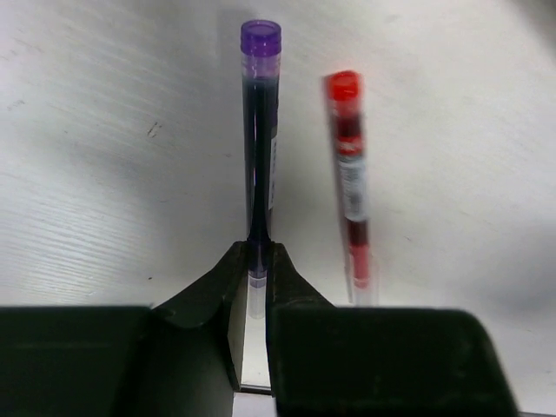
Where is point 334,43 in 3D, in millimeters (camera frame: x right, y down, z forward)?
(18, -49, 98)

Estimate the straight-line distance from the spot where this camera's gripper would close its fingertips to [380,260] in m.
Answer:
0.067

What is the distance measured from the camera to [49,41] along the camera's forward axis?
0.298 feet

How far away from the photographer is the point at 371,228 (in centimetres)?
15.7

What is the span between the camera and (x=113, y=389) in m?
0.030

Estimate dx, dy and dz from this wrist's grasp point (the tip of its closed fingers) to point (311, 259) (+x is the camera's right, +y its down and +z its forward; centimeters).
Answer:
(2.5, 0.7, 2.0)

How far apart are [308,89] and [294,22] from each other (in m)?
0.020

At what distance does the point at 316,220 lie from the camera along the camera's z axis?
150 millimetres

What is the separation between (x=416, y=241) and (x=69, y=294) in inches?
6.91

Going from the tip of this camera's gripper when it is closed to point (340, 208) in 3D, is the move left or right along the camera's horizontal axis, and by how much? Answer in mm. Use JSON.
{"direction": "right", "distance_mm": 35}

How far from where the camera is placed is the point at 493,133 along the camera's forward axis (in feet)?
0.410

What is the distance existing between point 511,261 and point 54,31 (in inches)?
8.92

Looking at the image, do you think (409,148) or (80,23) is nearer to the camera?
(80,23)

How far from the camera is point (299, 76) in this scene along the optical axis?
104 millimetres

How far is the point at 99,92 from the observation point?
4.01 inches

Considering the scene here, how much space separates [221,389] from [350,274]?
12.3cm

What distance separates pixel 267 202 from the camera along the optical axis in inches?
5.24

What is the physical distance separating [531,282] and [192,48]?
0.229 metres

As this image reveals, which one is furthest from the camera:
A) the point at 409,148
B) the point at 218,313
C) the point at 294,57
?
the point at 409,148

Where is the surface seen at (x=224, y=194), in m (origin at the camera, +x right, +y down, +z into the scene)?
(-0.018, -0.007, 0.134)

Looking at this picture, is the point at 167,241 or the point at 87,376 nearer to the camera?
the point at 87,376

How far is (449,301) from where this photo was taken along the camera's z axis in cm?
21.2

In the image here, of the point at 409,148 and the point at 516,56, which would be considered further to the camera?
the point at 409,148

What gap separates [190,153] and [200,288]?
51 millimetres

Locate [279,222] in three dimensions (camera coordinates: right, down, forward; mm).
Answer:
(3, 5, 149)

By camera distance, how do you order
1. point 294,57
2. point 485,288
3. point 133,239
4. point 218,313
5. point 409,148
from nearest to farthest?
point 218,313 < point 294,57 < point 409,148 < point 133,239 < point 485,288

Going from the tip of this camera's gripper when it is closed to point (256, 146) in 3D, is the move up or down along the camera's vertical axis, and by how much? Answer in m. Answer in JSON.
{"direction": "up", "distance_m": 0.039}
